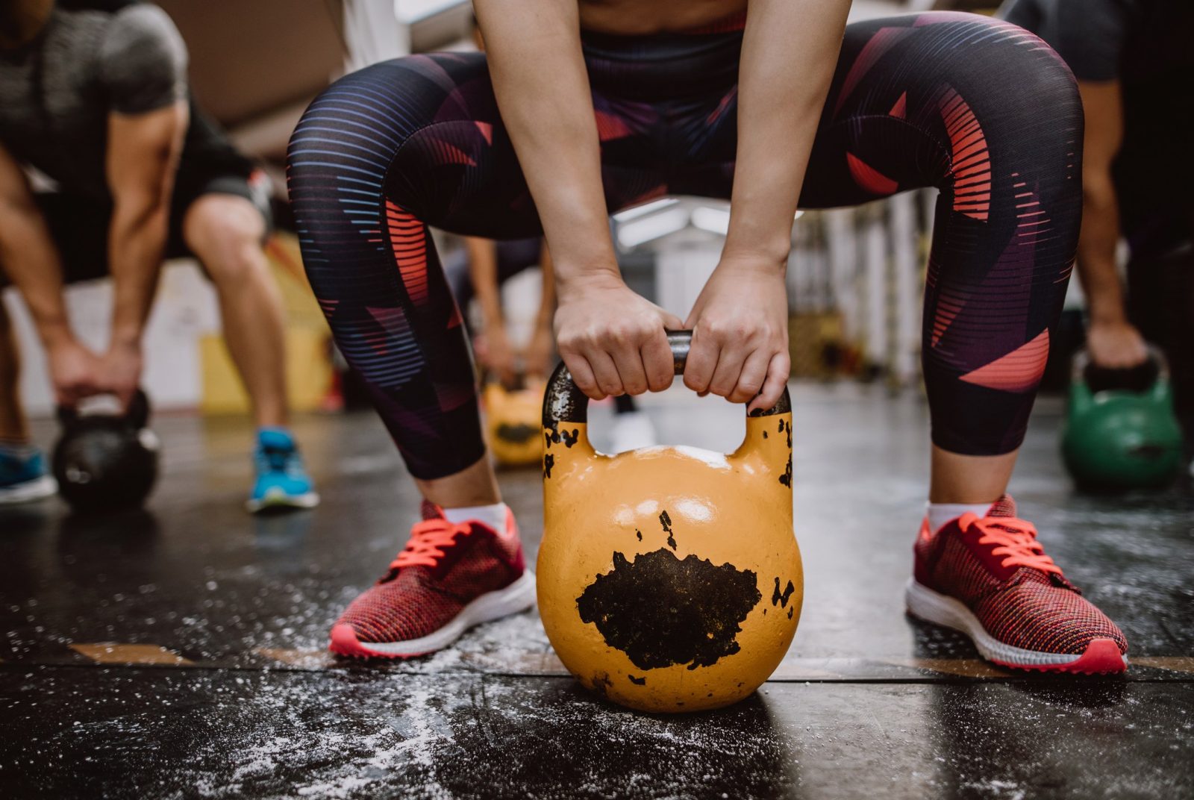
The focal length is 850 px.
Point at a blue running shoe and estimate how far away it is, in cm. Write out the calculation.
Location: (280, 475)
Edge pixels: (270, 427), (286, 507)
Apparent size = √((286 - 270)² + (507 - 427)²) = 82 px
True size ≈ 14.7 cm
Depth = focal length × true size / apparent size = 850 × 14.7 / 82 = 152.4 cm
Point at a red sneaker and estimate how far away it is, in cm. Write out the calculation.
Location: (1009, 597)
Edge pixels: (921, 537), (1124, 669)
Apparent size = √((1124 - 921)² + (669 - 537)²) = 242 px
True size ≈ 22.2 cm
Depth = focal length × true size / apparent size = 850 × 22.2 / 242 = 78.0 cm
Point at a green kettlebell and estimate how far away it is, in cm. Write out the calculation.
Location: (1121, 427)
Edge pixels: (1116, 370), (1128, 487)
Apparent size = √((1128 - 1116)² + (487 - 370)²) = 118 px
True size ≈ 19.8 cm
Depth = focal length × true size / apparent size = 850 × 19.8 / 118 = 142.6 cm
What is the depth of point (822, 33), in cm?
71.6
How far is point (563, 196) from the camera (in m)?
0.727
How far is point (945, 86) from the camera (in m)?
0.780
